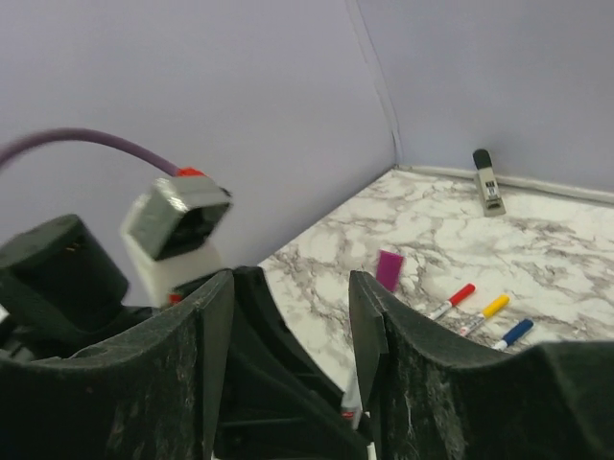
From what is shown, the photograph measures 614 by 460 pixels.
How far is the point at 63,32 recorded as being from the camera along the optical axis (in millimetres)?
524

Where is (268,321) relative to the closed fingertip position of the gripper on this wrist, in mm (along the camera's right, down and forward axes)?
(-17, 34, 71)

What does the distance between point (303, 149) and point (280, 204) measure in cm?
12.4

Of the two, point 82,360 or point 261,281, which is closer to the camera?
point 82,360

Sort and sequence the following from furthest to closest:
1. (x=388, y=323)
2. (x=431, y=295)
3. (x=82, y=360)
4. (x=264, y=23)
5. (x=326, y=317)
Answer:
(x=264, y=23)
(x=326, y=317)
(x=431, y=295)
(x=388, y=323)
(x=82, y=360)

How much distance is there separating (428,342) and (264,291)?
0.543ft

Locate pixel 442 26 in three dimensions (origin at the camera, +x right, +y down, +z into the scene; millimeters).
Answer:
(230, -353, 643)

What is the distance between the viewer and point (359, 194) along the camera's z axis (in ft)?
2.819

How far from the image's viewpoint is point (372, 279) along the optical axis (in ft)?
0.424

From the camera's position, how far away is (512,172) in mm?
695

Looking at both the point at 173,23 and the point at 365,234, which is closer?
the point at 173,23

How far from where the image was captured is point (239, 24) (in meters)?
0.653

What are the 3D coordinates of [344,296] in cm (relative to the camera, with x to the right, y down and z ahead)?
(5.7, 10.2, 59.5)

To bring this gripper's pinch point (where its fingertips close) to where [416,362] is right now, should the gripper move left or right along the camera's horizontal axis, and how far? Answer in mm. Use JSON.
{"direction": "right", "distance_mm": 25}

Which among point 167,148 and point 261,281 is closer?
point 261,281

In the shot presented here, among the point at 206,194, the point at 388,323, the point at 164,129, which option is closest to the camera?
the point at 388,323

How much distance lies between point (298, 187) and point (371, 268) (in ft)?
0.890

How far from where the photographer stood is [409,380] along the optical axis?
0.067 meters

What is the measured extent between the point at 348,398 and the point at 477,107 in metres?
0.640

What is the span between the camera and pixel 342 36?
0.769 metres

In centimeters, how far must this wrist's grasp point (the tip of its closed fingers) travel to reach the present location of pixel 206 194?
8.2

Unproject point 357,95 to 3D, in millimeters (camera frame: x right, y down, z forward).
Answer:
(106, -299, 826)

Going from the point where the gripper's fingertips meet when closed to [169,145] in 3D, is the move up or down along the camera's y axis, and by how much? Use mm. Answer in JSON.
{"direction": "up", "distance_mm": 166}

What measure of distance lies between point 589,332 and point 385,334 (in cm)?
43.9

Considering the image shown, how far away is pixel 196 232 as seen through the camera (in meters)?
0.210

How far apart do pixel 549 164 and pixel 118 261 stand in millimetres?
753

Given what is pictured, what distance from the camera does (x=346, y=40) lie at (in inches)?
30.60
